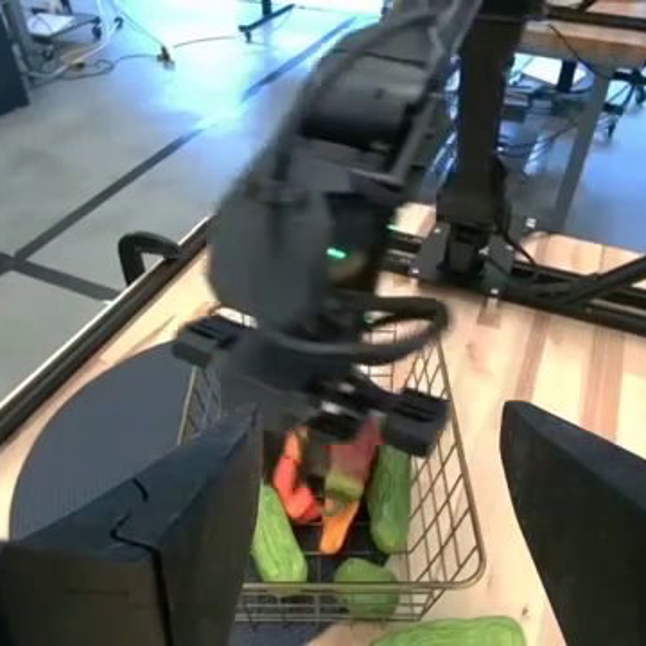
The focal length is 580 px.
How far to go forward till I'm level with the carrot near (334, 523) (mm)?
about 312 mm
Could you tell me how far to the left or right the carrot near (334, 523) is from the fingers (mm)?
5 mm to the left
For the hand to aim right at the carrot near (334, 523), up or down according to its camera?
down
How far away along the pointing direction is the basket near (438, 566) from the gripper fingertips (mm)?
about 310 mm
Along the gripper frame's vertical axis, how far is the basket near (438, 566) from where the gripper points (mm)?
312 mm down
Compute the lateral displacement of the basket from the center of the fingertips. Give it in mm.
87 mm to the right
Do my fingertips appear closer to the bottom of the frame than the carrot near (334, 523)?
no
